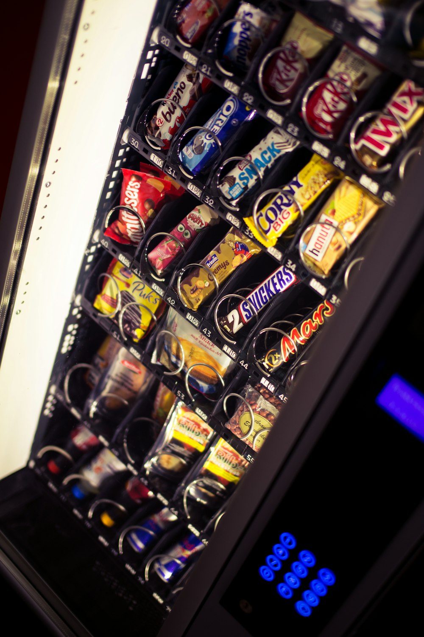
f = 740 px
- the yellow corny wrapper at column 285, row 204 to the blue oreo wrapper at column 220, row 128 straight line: 0.150m
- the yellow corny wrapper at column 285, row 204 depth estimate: 0.976m
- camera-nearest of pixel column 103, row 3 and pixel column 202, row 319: pixel column 103, row 3
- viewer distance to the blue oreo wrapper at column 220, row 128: 1.028m
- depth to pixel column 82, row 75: 0.933m
